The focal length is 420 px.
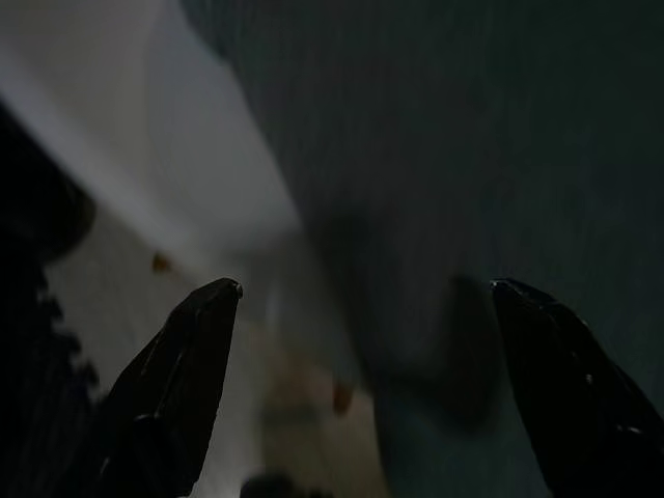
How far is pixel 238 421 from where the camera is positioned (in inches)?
23.18

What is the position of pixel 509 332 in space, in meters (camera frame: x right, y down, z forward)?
(0.043, 0.021, 0.103)

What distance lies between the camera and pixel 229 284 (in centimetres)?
10.9

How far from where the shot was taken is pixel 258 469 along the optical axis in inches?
22.27

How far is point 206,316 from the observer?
8.7cm

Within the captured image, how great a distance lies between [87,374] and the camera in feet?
1.911

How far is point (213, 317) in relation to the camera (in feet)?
0.301

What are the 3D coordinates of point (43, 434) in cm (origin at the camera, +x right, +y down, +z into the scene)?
(-36.6, 23.5, 52.6)

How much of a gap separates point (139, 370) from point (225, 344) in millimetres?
32

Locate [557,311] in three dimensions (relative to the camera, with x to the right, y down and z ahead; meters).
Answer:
(0.046, 0.014, 0.087)

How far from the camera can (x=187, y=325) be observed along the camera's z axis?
0.267 ft

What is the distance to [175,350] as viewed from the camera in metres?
0.076

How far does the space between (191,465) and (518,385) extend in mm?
72

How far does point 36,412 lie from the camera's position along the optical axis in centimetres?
53.8
